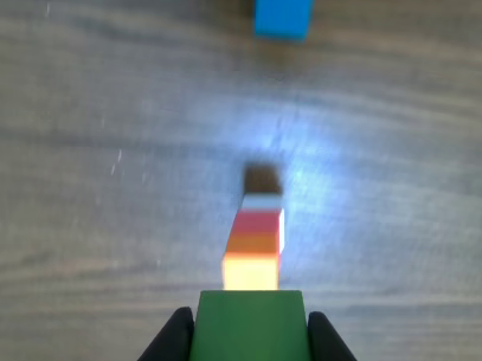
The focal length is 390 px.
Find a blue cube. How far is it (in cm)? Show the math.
Location: (286, 13)
Endpoints: (252, 18), (310, 18)
Size in pixels = 310 − 252 = 58 px
Physical size ≈ 2.8 cm
Distance = focal length × physical size / size in pixels = 390 × 2.8 / 58 = 18.8 cm
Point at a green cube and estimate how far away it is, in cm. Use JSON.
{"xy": [246, 352], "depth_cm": 7.8}
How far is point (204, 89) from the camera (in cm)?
22.8
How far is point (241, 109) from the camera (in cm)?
23.1
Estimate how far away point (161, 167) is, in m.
0.249
